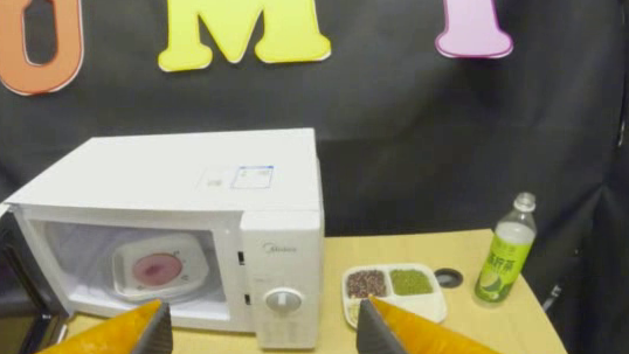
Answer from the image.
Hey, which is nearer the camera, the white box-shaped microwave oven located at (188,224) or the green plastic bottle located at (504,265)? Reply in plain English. That's the white box-shaped microwave oven.
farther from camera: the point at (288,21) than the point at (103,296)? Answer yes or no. Yes.
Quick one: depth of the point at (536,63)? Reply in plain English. The point at (536,63) sits about 714 mm away.
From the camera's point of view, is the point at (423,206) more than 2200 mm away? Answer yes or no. No.
